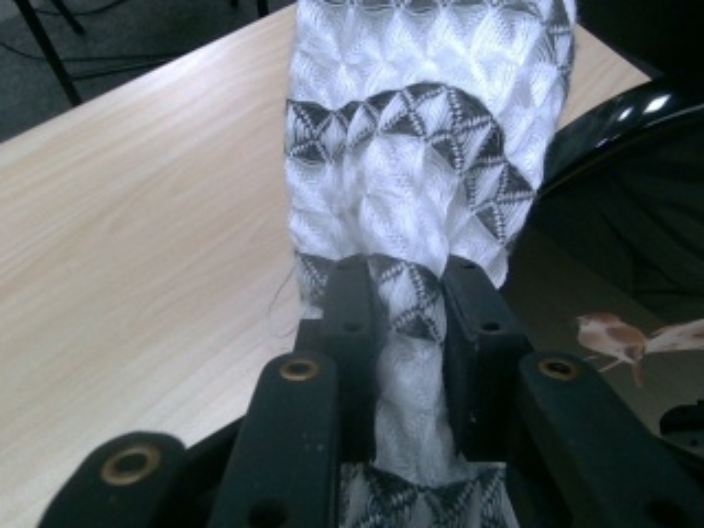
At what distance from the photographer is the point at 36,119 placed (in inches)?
45.58

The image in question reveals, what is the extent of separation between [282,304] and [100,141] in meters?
0.190

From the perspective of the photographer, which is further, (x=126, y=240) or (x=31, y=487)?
(x=126, y=240)

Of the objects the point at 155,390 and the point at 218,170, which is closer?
the point at 155,390

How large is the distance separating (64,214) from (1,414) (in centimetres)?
13.4

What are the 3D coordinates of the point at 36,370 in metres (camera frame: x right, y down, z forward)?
(-0.190, 0.064, 0.287)

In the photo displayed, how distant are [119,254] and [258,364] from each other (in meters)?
0.122

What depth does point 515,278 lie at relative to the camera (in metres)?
0.345

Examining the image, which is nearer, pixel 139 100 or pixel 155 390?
pixel 155 390

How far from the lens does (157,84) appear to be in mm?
386

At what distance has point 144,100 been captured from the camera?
0.378m

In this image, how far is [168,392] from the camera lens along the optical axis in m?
0.288

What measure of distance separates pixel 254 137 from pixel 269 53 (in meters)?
0.091

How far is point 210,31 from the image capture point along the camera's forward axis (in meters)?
1.322

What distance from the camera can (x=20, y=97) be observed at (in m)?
1.180

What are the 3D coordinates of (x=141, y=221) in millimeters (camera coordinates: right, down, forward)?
(-146, -30, 334)

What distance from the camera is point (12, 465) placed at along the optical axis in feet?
0.870
